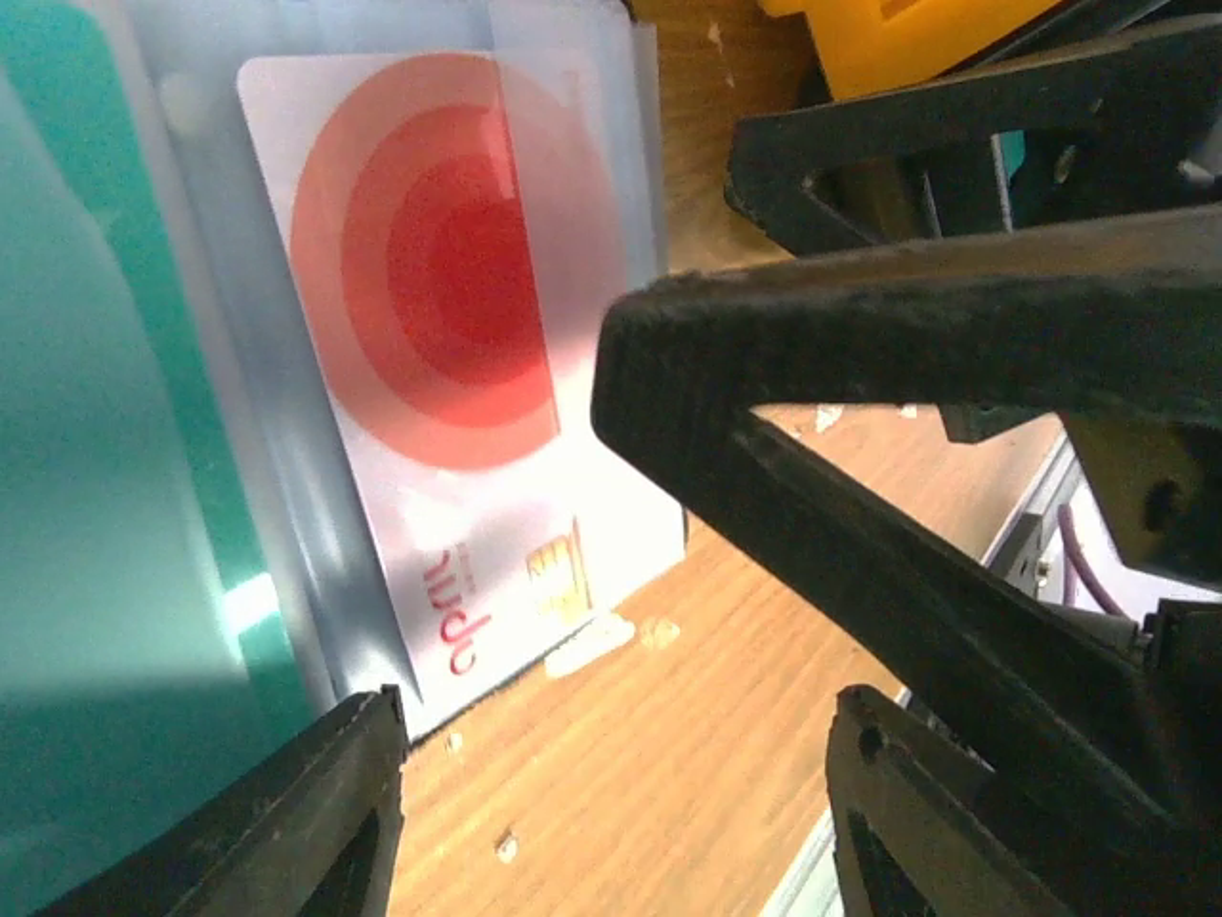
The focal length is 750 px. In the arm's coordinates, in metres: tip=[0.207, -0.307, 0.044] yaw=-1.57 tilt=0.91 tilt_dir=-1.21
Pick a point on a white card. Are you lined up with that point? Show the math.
White card: at (459, 325)
Where the gripper would land if lowered vertically: (477, 678)
Error right in the picture ≈ -0.003 m
Error up in the picture ≈ 0.052 m
Picture right, in the arm's axes = (cos(yaw), sin(yaw)) = (cos(-1.57), sin(-1.57)) = (0.001, -1.000)
Picture up, in the arm's axes = (-sin(yaw), cos(yaw)) = (1.000, 0.001)
Move = error right × picture right + error up × picture up = -0.003 × (0.001, -1.000) + 0.052 × (1.000, 0.001) = (0.052, 0.003) m
New position = tip + move = (0.207, -0.307) + (0.052, 0.003) = (0.259, -0.304) m
Distance to move = √(0.052² + 0.003²) = 0.052 m
Lined up (within 0.02 m)? 0.052 ≥ 0.02, so no
